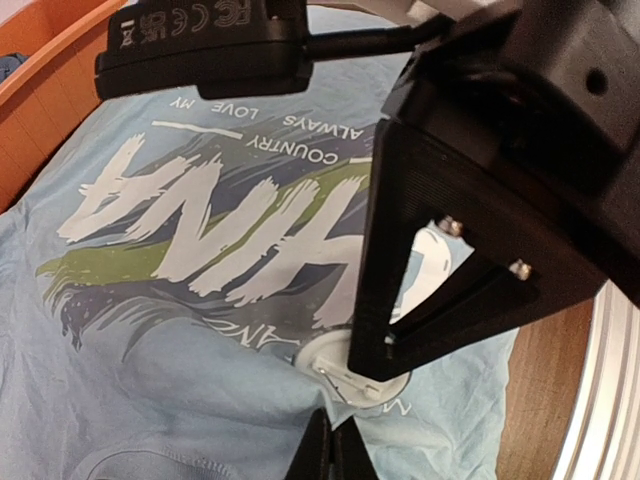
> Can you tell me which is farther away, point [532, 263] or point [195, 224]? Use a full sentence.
Depth comparison of point [532, 263] and point [195, 224]: the farther is point [195, 224].
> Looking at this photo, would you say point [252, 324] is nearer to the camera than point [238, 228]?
Yes
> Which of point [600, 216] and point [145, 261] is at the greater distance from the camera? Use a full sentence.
In this photo, of point [600, 216] and point [145, 261], the more distant one is point [145, 261].
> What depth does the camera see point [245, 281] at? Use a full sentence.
By my estimate, point [245, 281] is 7.9 in from the camera.
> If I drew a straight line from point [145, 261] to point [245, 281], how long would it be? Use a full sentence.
As the crow flies, point [145, 261] to point [245, 281] is 2.9 in.
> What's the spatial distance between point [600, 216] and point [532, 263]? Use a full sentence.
Point [532, 263] lies at a distance from point [600, 216] of about 1.3 in.
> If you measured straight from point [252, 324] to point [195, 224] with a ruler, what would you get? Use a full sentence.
The estimated distance from point [195, 224] to point [252, 324] is 3.4 in.
